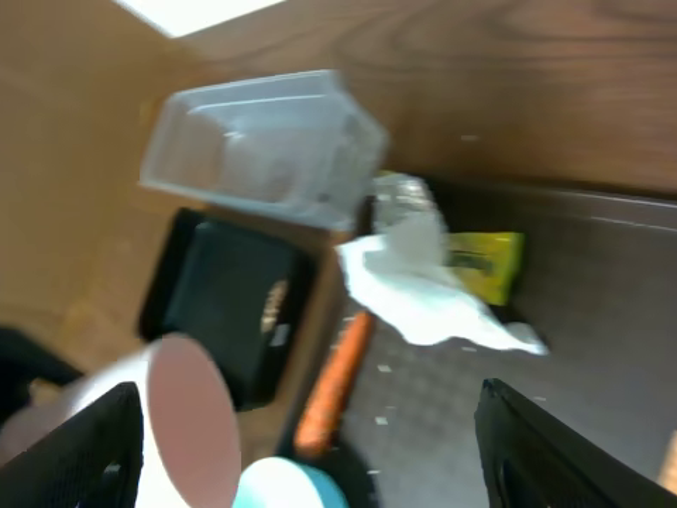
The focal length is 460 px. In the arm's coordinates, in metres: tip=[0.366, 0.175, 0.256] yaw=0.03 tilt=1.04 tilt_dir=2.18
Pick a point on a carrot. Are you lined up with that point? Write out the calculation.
Carrot: at (318, 422)
Going straight down, the gripper lands at: (613, 428)
Offset right in the picture ≈ -0.216 m
Offset up in the picture ≈ 0.004 m
Picture right, in the arm's axes = (cos(yaw), sin(yaw)) = (cos(0.03), sin(0.03)) = (1.000, 0.030)
Picture up, in the arm's axes = (-sin(yaw), cos(yaw)) = (-0.030, 1.000)
Move = offset right × picture right + offset up × picture up = -0.216 × (1.000, 0.030) + 0.004 × (-0.030, 1.000) = (-0.216, -0.002) m
Goal = tip + move = (0.366, 0.175) + (-0.216, -0.002) = (0.150, 0.173) m
Distance to move = √((-0.216)² + (-0.002)²) = 0.216 m
Lined up (within 0.02 m)? 0.216 ≥ 0.02, so no
